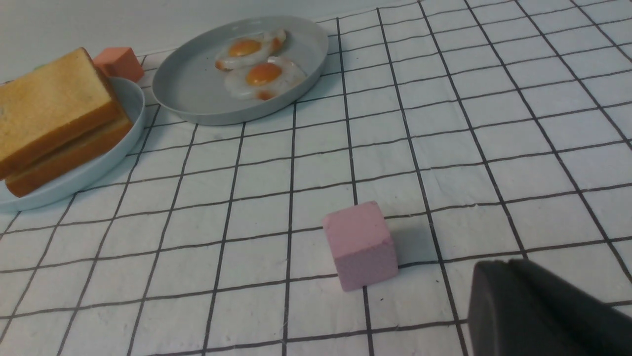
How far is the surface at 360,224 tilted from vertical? 88°.
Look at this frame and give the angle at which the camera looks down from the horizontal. 43°.
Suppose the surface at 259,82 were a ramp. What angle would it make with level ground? 12°.
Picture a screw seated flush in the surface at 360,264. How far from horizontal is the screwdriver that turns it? 1°.
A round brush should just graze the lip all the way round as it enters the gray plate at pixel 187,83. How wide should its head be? 16.9 cm.
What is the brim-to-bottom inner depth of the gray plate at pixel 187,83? 1.5 cm.
